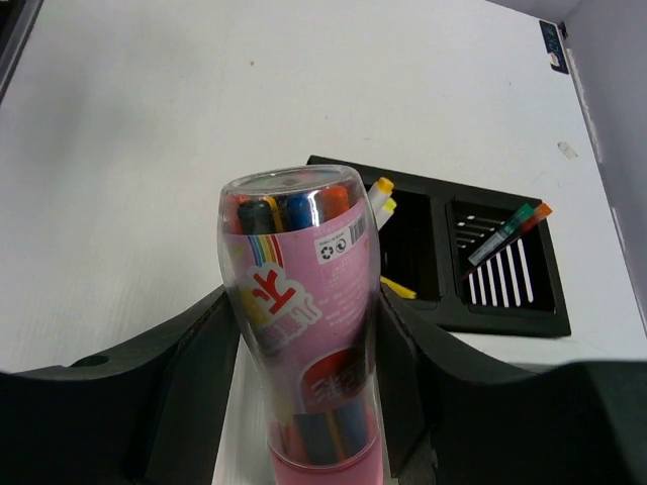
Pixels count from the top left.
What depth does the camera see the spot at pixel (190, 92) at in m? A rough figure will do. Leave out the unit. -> 0.40
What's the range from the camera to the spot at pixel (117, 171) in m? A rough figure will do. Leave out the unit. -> 0.35
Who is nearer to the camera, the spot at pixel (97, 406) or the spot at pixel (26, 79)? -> spot at pixel (97, 406)
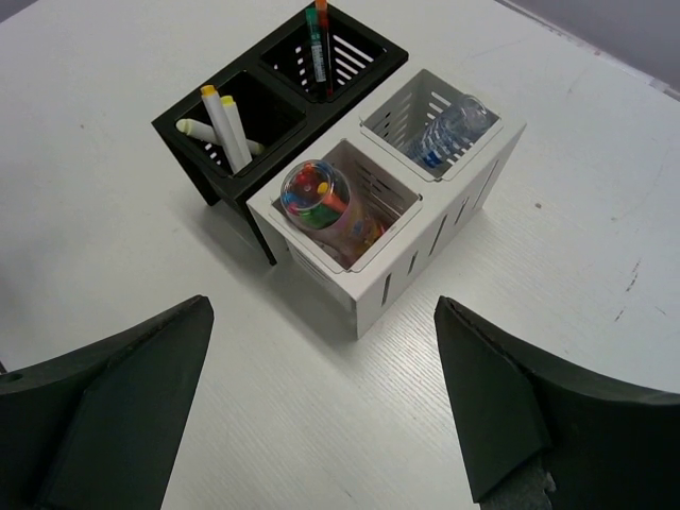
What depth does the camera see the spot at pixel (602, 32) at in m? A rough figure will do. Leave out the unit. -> 0.51
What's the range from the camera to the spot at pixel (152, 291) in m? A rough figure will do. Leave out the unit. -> 0.41
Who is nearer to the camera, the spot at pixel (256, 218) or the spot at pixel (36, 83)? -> spot at pixel (256, 218)
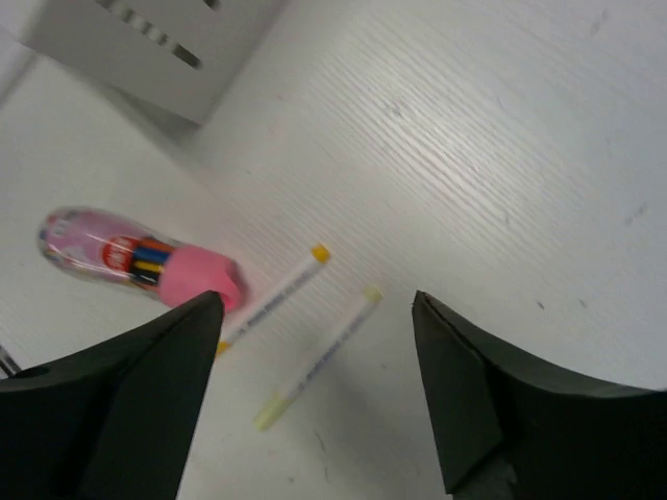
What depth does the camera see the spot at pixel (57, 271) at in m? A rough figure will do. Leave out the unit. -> 0.32
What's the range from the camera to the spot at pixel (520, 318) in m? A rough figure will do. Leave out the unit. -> 0.23
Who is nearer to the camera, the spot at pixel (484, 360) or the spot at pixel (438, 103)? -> spot at pixel (484, 360)
